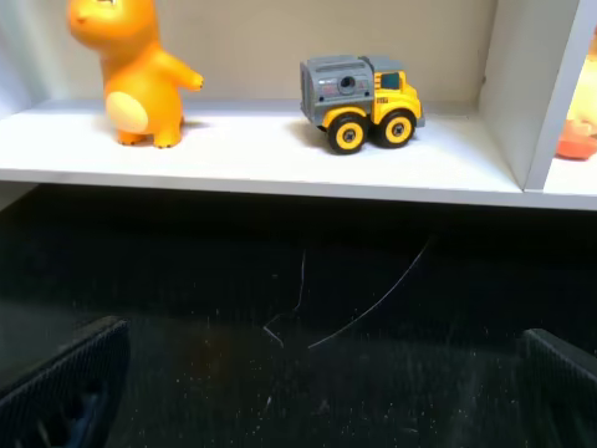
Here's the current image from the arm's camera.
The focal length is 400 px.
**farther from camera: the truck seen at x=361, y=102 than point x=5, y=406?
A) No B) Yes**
B

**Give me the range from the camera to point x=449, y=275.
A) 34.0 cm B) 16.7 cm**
A

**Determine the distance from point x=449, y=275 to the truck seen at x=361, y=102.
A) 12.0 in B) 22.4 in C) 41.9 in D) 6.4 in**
D

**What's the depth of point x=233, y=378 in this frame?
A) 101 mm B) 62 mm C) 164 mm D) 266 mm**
D

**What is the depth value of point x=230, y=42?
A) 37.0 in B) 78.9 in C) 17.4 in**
C

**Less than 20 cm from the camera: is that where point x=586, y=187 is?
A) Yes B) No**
B

